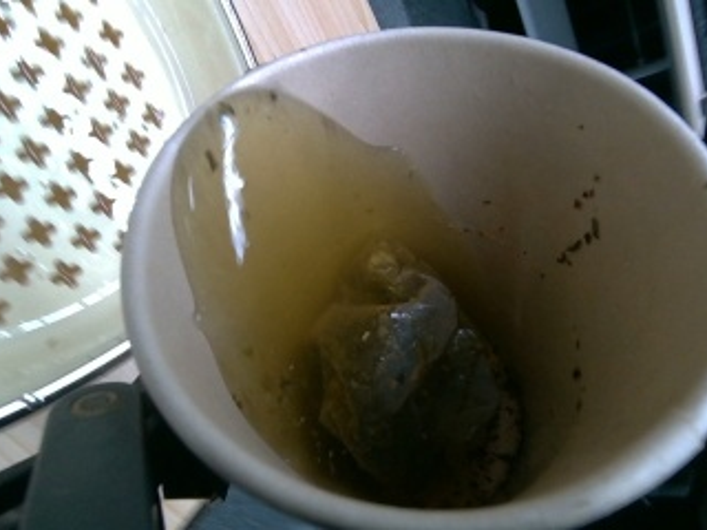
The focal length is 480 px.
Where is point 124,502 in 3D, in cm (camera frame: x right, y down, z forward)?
(-2.6, 2.7, 5.4)

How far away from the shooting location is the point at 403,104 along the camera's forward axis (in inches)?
4.23

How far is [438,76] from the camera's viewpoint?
0.327 ft

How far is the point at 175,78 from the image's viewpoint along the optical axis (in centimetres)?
27.3

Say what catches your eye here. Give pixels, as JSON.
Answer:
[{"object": "paper cup", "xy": [447, 274]}, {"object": "soggy tea bag", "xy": [403, 365]}]

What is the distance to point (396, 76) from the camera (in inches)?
3.95

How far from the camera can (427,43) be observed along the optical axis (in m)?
0.094

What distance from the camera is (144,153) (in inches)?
10.10

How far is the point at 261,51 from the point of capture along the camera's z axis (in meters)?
0.321

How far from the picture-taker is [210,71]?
291mm
